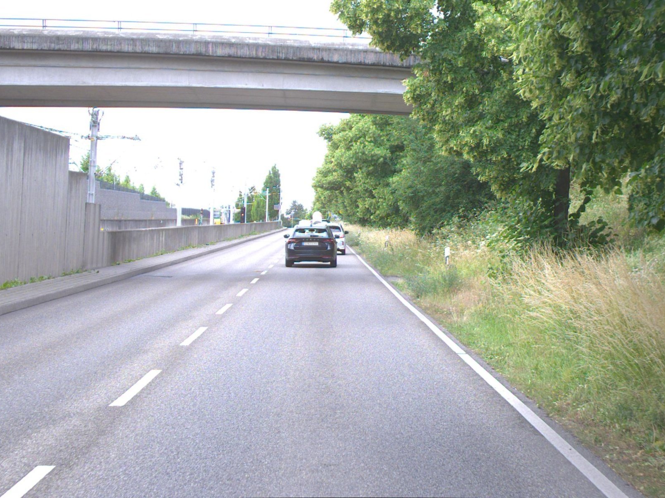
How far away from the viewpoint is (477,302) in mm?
25994

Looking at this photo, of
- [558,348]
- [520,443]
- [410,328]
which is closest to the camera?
[520,443]

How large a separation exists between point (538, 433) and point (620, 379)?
1838mm

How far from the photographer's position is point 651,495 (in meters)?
8.11

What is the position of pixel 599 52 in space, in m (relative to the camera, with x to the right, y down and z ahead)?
(2.12, -1.55, 11.26)

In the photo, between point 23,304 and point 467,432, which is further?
point 23,304

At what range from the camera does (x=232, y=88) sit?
3788 cm

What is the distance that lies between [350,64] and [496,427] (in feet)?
89.3

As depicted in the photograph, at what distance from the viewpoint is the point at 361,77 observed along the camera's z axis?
124ft

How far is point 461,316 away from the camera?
76.8ft

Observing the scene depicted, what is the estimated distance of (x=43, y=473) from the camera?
346 inches

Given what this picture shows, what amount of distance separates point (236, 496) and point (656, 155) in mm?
5232

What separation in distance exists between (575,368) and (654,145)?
2.86 metres

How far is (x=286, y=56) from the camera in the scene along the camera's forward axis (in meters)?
37.3

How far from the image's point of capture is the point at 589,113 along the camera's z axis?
11.4m

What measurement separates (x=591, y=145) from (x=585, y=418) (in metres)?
2.24

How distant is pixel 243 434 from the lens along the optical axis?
10468mm

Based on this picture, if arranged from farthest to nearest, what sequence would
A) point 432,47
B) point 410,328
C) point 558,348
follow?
point 432,47
point 410,328
point 558,348

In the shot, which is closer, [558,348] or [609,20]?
[609,20]

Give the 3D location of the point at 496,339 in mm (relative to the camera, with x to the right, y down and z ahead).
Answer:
(2181, 1203, 18996)

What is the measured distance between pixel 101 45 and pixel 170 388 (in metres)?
25.2

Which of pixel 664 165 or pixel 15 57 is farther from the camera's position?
pixel 15 57

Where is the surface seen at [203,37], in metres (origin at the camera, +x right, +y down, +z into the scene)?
(-3.40, -5.57, 37.67)
